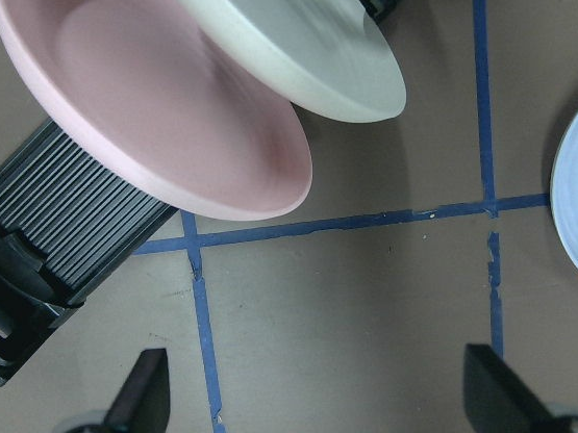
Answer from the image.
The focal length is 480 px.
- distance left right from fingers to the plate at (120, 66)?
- Left by 94 millimetres.
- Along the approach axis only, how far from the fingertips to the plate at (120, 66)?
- 105 millimetres.
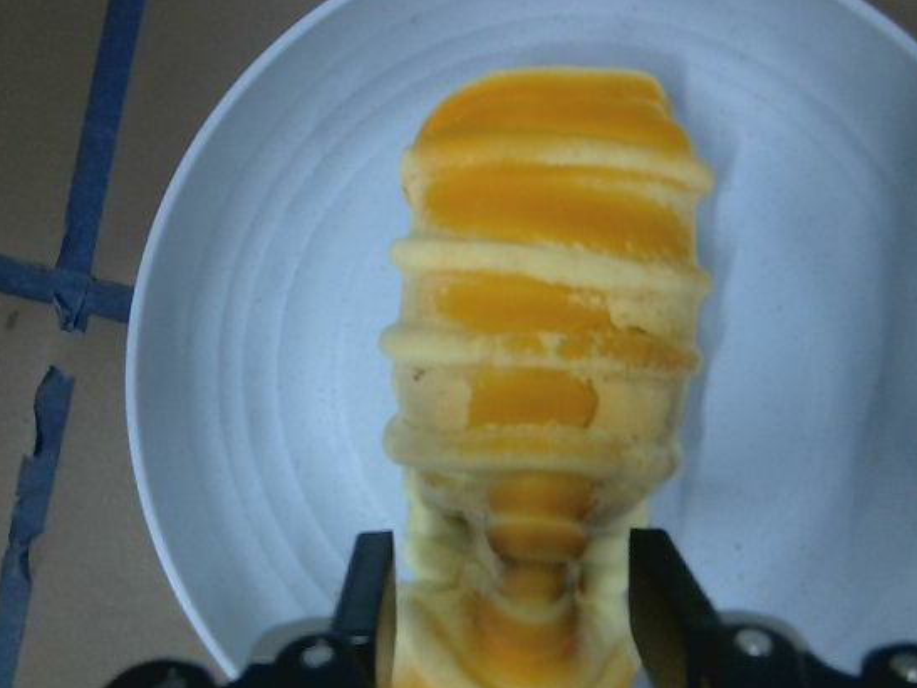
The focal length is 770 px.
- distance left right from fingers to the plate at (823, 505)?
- Right by 74 millimetres.
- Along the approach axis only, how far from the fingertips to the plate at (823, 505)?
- 21 millimetres.
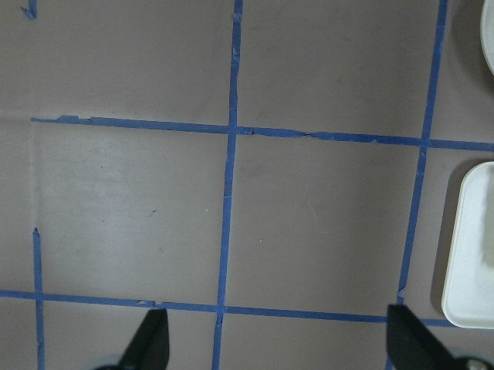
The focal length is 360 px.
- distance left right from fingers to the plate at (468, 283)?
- Right by 278 millimetres.
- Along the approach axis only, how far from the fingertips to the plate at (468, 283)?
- 302 millimetres.
